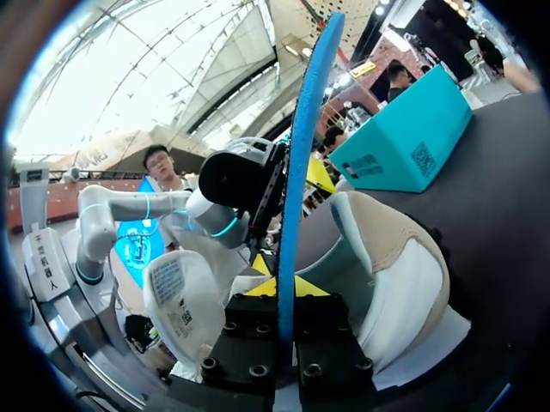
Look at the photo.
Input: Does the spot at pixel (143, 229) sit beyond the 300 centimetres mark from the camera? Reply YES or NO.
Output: NO
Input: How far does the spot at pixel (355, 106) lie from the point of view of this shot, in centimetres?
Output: 416.4 centimetres
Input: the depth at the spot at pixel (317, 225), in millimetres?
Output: 571 millimetres
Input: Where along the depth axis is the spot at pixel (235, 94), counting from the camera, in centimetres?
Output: 530.9 centimetres
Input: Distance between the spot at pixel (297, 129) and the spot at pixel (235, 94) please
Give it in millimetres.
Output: 6931 millimetres
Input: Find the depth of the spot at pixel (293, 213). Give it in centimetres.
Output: 6.8 centimetres
